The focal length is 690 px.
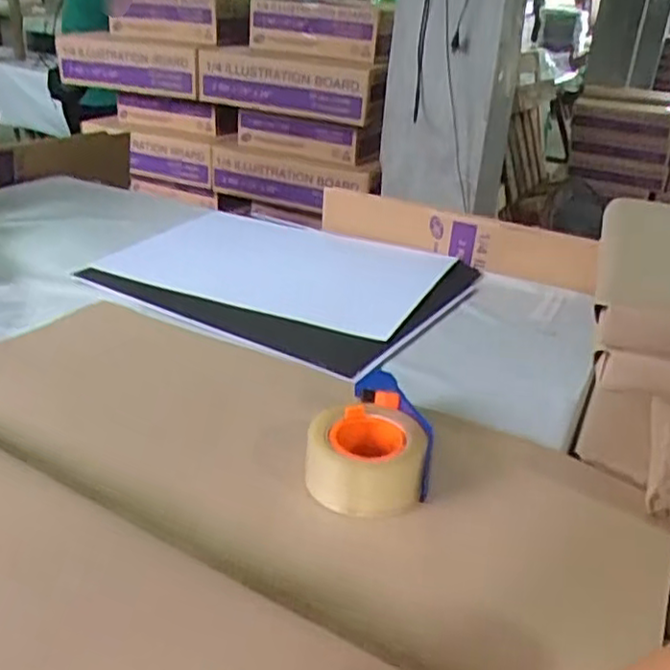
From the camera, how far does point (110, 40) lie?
1898 mm

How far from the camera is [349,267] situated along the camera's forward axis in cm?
128.5

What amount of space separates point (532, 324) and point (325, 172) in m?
0.97

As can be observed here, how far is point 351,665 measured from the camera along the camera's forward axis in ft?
1.37

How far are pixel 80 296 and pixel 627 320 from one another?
71.3cm

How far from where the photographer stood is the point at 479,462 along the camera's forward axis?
2.180ft

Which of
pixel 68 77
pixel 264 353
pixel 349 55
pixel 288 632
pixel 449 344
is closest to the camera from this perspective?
pixel 288 632

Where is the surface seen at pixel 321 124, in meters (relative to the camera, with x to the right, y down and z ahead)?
(-0.035, -0.534, 1.750)

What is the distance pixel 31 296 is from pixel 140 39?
3.749ft

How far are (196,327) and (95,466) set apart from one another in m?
0.29

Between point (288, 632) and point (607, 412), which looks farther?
point (607, 412)

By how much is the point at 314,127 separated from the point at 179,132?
0.51m

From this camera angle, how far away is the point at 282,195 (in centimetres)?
193.9

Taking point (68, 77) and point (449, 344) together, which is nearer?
point (449, 344)

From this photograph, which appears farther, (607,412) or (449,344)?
(449,344)

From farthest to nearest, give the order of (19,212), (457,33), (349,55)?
(349,55) → (457,33) → (19,212)

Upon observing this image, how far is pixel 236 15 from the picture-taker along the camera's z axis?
6.629 ft

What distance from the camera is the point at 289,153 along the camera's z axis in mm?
1847

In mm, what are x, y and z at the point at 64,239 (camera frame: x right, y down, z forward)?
(-485, -171, 1239)

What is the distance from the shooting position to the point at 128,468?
0.63m

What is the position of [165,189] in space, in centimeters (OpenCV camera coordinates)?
(-52.5, -45.0, 213.7)

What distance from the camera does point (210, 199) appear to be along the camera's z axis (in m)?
2.12

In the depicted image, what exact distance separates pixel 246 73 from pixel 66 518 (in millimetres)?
1437
